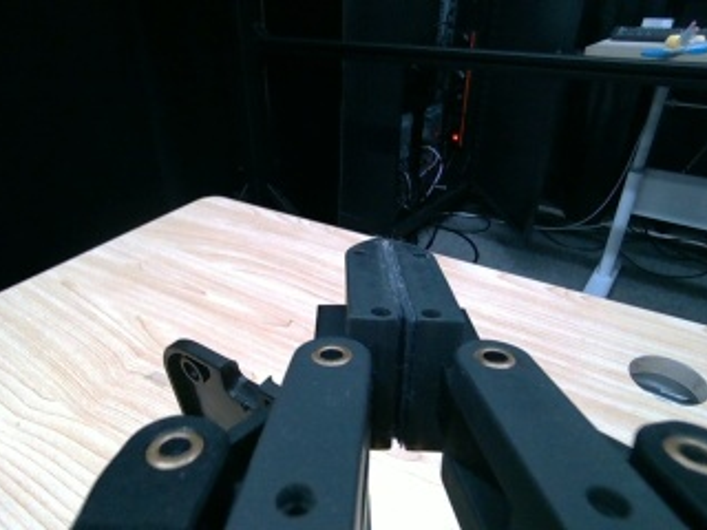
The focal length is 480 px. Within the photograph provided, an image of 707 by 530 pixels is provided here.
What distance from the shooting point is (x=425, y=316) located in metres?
0.081

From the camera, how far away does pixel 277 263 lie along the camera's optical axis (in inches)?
19.13

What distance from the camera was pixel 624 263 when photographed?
1.586 m

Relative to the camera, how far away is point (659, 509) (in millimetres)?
46

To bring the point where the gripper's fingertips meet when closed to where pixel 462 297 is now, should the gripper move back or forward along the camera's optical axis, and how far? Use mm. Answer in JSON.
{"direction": "forward", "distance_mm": 319}

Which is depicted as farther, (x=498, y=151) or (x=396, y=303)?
(x=498, y=151)

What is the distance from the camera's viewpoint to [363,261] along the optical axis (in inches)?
4.19

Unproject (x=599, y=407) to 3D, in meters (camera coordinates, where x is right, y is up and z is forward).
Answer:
(0.165, -0.096, 0.323)

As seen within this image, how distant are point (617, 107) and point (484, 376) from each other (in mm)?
1906

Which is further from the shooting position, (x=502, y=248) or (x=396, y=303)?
(x=502, y=248)

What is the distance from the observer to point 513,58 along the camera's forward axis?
3.042 feet

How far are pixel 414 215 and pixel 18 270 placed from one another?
4.173 ft

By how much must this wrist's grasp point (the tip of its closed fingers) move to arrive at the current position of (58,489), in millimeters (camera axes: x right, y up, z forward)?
(-181, -126, 166)

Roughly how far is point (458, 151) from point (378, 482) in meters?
1.803

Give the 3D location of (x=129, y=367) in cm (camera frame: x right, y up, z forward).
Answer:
(-17.1, -7.9, 36.3)

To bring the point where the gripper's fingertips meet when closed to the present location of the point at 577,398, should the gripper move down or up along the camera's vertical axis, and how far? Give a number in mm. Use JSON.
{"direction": "down", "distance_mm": 85}

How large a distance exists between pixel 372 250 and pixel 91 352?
0.345 metres

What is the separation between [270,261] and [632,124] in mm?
1634

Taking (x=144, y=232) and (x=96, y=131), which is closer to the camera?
(x=144, y=232)

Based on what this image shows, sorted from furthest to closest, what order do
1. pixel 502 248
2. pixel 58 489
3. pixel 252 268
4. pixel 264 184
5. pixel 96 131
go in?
pixel 502 248
pixel 264 184
pixel 96 131
pixel 252 268
pixel 58 489

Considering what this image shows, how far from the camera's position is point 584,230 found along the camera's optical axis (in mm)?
1838

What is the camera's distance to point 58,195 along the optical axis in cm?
71.8

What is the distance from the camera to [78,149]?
72.9 cm

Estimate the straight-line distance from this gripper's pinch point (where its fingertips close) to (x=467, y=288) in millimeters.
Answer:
344

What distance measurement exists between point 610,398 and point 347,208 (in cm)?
120.4

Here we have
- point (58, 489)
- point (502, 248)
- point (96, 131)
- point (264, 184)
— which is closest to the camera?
point (58, 489)

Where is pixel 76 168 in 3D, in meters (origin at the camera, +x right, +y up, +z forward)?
(-0.430, 0.149, 0.734)
